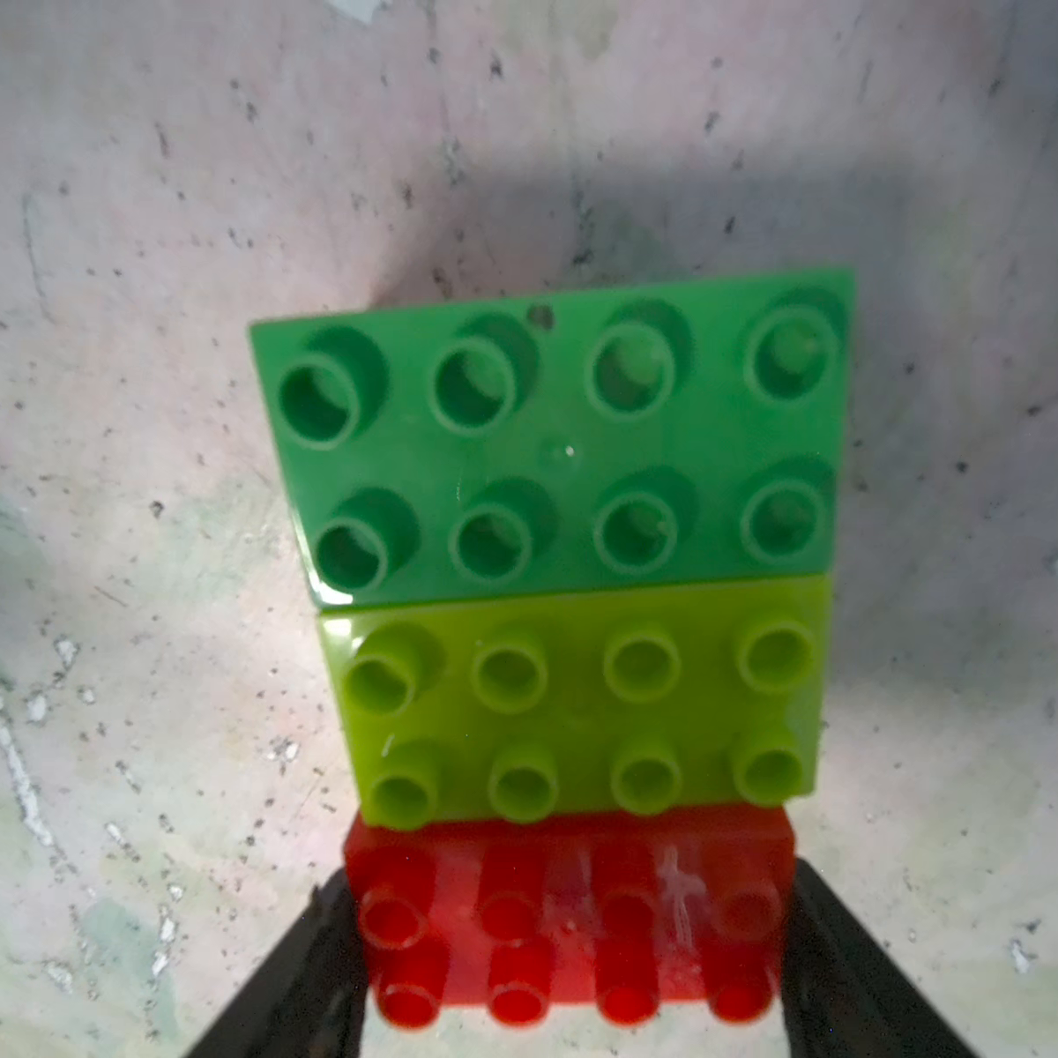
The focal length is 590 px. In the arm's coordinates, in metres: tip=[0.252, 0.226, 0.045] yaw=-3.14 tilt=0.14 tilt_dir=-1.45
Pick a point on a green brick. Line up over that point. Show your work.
Green brick: pixel (510, 394)
Going straight down, the gripper lands at: (559, 883)
Gap right in the picture ≈ -0.006 m
Gap up in the picture ≈ 0.073 m
Picture right, in the arm's axes = (cos(yaw), sin(yaw)) = (cos(-3.14), sin(-3.14)) = (-1.000, -0.002)
Picture up, in the arm's axes = (-sin(yaw), cos(yaw)) = (0.002, -1.000)
Move = gap right × picture right + gap up × picture up = -0.006 × (-1.000, -0.002) + 0.073 × (0.002, -1.000) = (0.006, -0.073) m
New position = tip + move = (0.252, 0.226) + (0.006, -0.073) = (0.258, 0.153) m
Length of the move = √(0.006² + (-0.073)²) = 0.073 m
Lined up before moving (within 0.02 m)? 0.073 ≥ 0.02, so no
